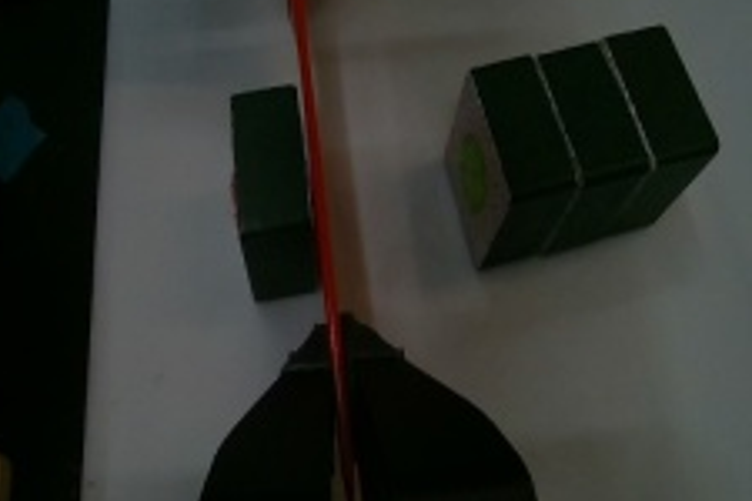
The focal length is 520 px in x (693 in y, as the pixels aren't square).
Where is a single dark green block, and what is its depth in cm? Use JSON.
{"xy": [275, 188], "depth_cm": 14.7}
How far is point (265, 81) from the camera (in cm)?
20.5
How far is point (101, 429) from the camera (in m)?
0.168
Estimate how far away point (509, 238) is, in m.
0.164
